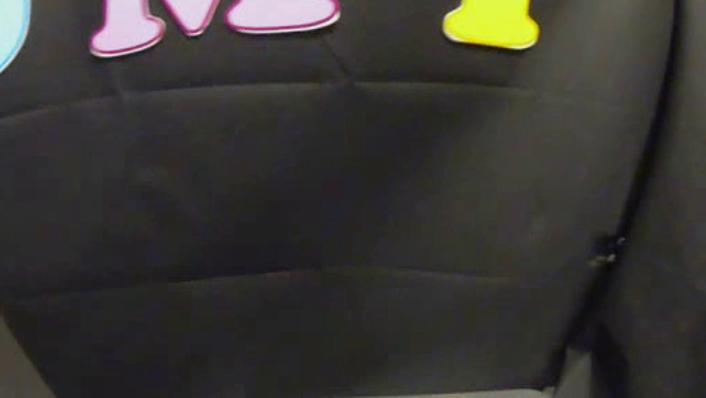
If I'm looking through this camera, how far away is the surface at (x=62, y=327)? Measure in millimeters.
739 mm
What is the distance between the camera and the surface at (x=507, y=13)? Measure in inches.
24.7 in
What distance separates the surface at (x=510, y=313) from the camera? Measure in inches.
34.4 in
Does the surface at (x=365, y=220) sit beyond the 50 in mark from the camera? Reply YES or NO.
NO
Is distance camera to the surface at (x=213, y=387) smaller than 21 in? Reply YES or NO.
NO
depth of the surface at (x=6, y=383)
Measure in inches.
7.6 in
